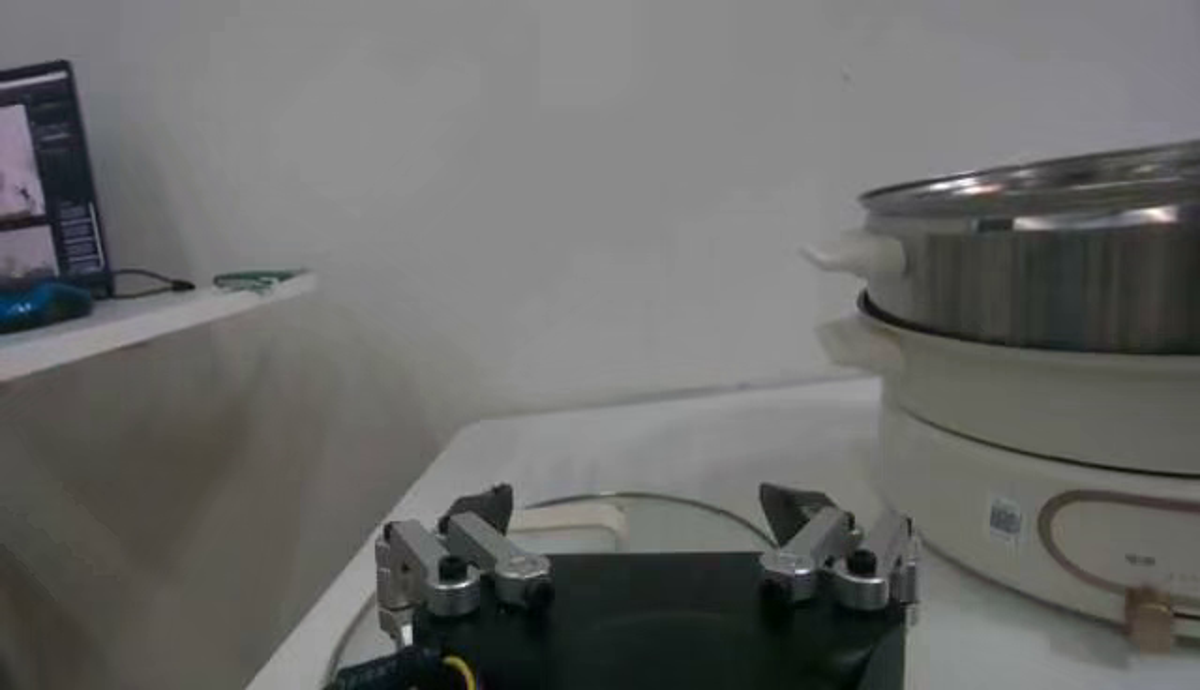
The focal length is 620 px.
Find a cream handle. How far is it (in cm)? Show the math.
Pixel: (865, 255)
Edge pixels: (817, 245), (906, 263)
Size in the image = sqrt((906 - 817)^2 + (263 - 245)^2) = 91 px
Actual size ≈ 5.3 cm
Distance = focal length * actual size / size in the image = 620 * 5.3 / 91 = 36.1 cm
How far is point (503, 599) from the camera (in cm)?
16.5
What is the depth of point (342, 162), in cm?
71.3
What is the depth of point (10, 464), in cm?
87.1
